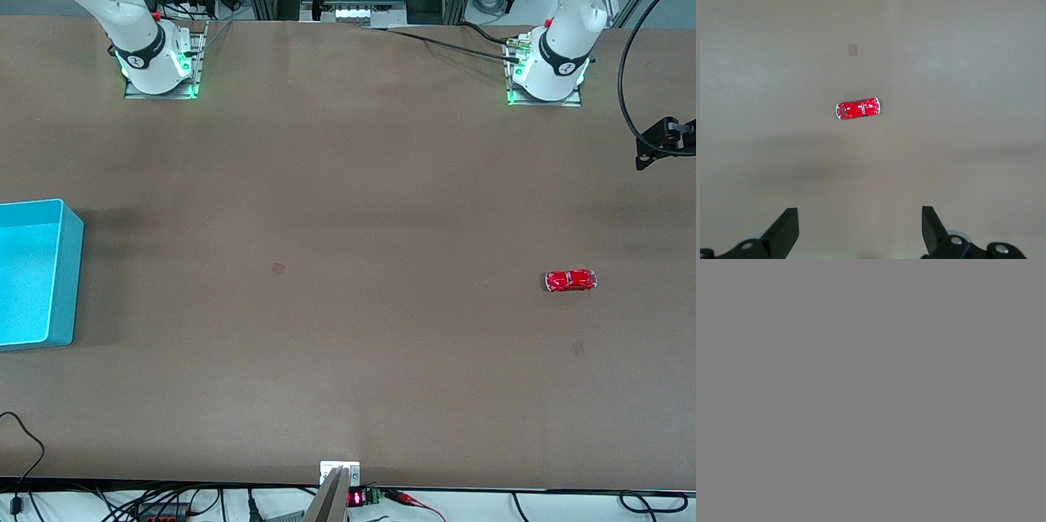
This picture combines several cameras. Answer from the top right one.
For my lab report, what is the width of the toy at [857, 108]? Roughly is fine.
A grasp on the toy at [857, 108] requires a jaw opening of about 4 centimeters.

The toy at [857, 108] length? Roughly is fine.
A ruler laid along the toy at [857, 108] would read about 12 centimeters.

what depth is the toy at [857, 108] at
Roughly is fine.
As far as I can tell, the toy at [857, 108] is 54 centimeters from the camera.

